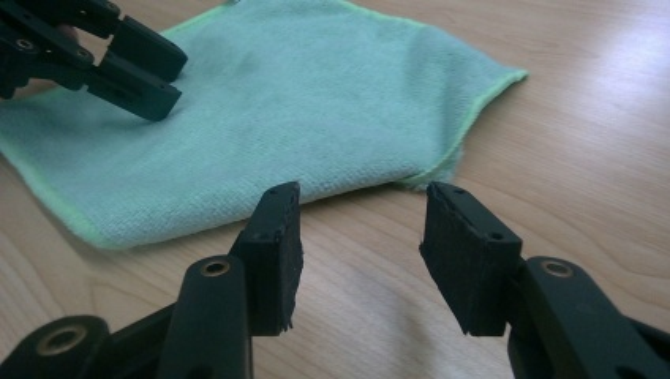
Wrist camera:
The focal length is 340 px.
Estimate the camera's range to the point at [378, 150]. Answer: About 16.3 centimeters.
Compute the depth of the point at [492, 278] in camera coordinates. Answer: Somewhere near 7.3 centimeters.
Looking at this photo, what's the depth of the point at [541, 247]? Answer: It's about 14.0 centimeters away.
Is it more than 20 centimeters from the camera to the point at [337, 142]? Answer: no
